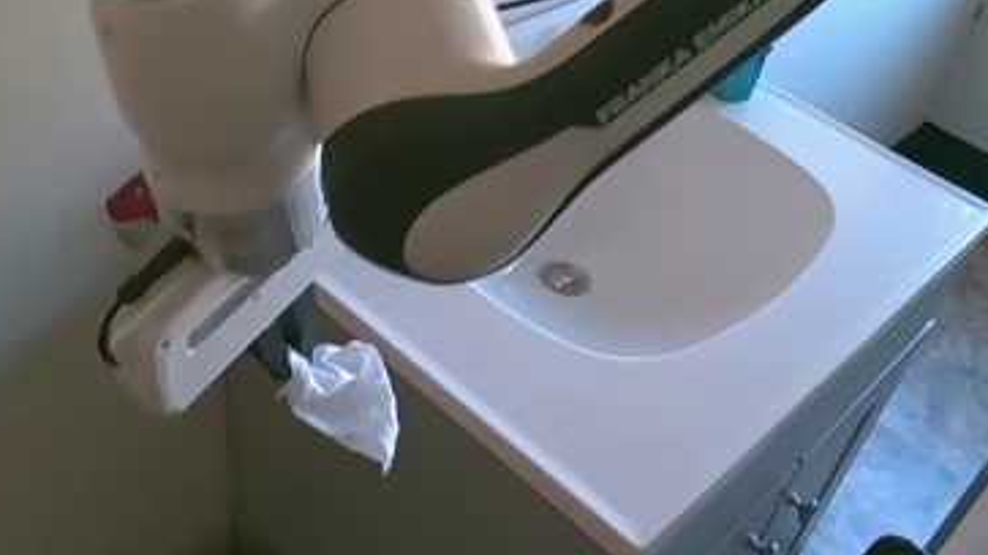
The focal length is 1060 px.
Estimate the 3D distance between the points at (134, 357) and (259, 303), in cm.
7.7
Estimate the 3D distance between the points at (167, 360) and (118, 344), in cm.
2.7
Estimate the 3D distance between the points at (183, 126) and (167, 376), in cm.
15.5
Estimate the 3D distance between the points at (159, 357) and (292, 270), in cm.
9.8
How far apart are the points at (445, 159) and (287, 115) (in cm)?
10.7
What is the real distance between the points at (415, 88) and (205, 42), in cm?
8.7
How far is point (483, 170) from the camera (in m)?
0.41
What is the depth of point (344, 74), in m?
0.44
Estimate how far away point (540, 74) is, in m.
0.41
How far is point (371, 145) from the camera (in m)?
0.41
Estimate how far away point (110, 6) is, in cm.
42.8
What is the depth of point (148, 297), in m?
0.53
